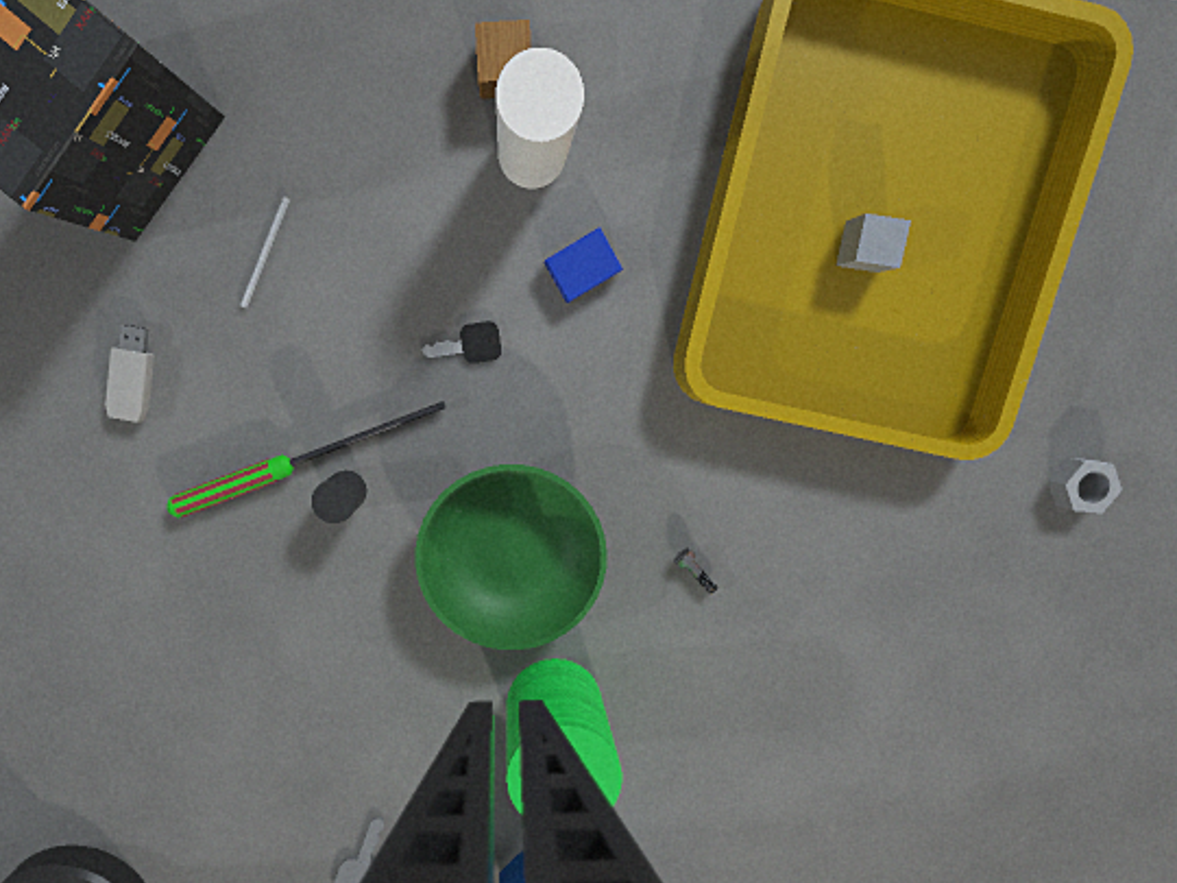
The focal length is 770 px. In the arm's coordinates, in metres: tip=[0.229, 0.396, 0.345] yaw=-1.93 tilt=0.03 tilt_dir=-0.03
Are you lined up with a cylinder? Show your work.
Cylinder: at (576, 718)
Spot straight below the gripper: (505, 488)
Gap right in the image ≈ 0.031 m
Gap up in the image ≈ -0.096 m
Image right, in the arm's axes = (cos(yaw), sin(yaw)) = (cos(-1.93), sin(-1.93)) = (-0.352, -0.936)
Image up, in the arm's axes = (-sin(yaw), cos(yaw)) = (0.936, -0.352)
Move = gap right × image right + gap up × image up = 0.031 × (-0.352, -0.936) + (-0.096) × (0.936, -0.352) = (-0.101, 0.005) m
Goal = tip + move = (0.229, 0.396) + (-0.101, 0.005) = (0.128, 0.401) m
Distance to move = √((-0.101)² + 0.005²) = 0.101 m
Lined up (within 0.02 m)? 0.101 ≥ 0.02, so no
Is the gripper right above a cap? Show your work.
Cap: at (338, 496)
Spot straight below the gripper: (505, 488)
Gap right in the image ≈ -0.081 m
Gap up in the image ≈ 0.002 m
Image right, in the arm's axes = (cos(yaw), sin(yaw)) = (cos(-1.93), sin(-1.93)) = (-0.352, -0.936)
Image up, in the arm's axes = (-sin(yaw), cos(yaw)) = (0.936, -0.352)
Move = gap right × image right + gap up × image up = -0.081 × (-0.352, -0.936) + 0.002 × (0.936, -0.352) = (0.030, 0.075) m
Goal = tip + move = (0.229, 0.396) + (0.030, 0.075) = (0.259, 0.471) m
Distance to move = √(0.030² + 0.075²) = 0.081 m
Lined up (within 0.02 m)? 0.081 ≥ 0.02, so no
